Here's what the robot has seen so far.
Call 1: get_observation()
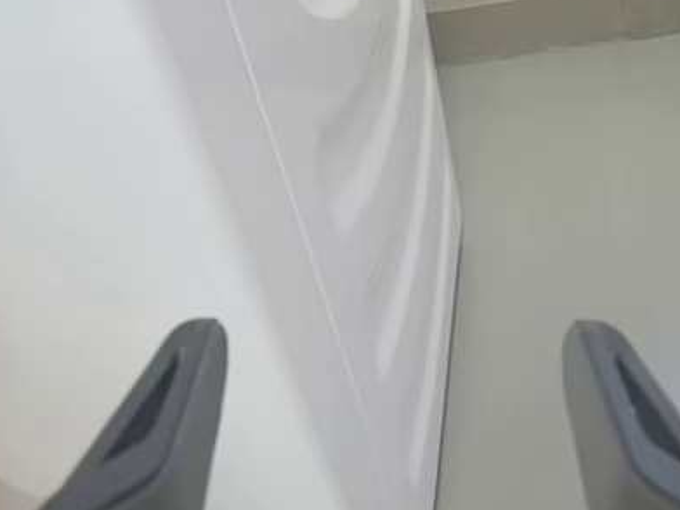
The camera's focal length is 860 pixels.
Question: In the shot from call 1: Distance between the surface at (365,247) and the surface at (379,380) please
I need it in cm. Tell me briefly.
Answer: Best guess: 6.5 centimeters.

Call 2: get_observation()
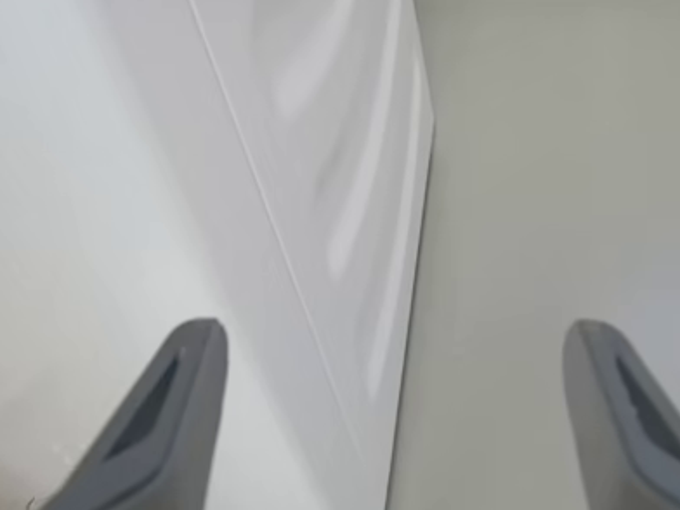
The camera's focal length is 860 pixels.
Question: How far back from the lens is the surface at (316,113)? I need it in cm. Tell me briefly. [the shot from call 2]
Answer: Around 36.4 centimeters.

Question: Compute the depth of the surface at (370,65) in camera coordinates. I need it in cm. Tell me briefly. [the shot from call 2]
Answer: Roughly 46.1 centimeters from the viewpoint.

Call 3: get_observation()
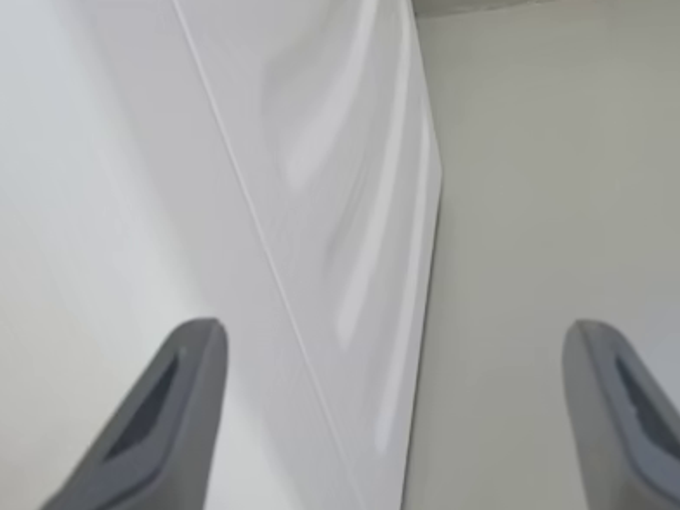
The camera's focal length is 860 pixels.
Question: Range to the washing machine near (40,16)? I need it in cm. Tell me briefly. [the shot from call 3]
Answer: It's 18.8 centimeters away.

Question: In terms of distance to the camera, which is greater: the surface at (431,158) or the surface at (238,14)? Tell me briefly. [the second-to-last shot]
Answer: That's the surface at (431,158).

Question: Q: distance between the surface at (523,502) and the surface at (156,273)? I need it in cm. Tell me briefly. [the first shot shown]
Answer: Roughly 32.9 centimeters.

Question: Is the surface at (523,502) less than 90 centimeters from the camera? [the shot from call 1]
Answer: Yes

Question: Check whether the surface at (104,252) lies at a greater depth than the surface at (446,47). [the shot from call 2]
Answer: No

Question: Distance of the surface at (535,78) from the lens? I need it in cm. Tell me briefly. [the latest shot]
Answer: It's roughly 77.9 centimeters from the lens.

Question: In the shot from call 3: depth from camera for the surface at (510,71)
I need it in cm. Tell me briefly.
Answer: 79.9 centimeters.

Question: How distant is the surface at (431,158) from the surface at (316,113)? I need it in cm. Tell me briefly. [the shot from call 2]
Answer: roughly 28.0 centimeters

